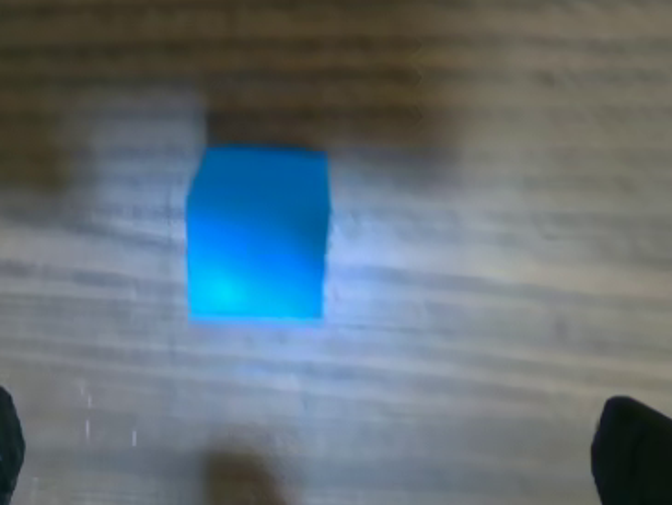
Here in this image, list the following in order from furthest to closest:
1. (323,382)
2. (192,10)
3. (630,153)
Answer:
(323,382)
(630,153)
(192,10)

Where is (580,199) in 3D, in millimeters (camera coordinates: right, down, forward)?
(55, -12, 139)

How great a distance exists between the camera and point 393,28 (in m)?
0.12

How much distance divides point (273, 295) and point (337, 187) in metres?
0.03

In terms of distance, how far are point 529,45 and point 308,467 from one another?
0.411 feet

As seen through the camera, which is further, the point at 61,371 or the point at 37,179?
the point at 61,371

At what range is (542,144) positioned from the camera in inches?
5.20

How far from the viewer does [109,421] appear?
0.16 metres

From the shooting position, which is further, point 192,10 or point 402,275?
point 402,275

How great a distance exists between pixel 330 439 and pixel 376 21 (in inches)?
4.39

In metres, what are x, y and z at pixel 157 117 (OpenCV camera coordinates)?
(-0.037, -0.028, 0.123)

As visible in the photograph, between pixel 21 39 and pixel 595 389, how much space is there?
0.16 meters

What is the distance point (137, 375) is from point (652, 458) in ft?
0.39

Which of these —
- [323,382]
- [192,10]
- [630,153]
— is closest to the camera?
[192,10]

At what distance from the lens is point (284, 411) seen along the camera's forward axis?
164mm

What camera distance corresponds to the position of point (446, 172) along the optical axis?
0.438ft

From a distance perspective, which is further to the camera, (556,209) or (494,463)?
(494,463)

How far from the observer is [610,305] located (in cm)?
15.4

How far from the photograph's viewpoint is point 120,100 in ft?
0.40

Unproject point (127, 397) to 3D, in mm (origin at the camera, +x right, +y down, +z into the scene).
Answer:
(-56, 39, 159)

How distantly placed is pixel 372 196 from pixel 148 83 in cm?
5.3

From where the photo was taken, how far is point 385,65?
0.12m

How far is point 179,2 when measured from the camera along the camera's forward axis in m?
0.11
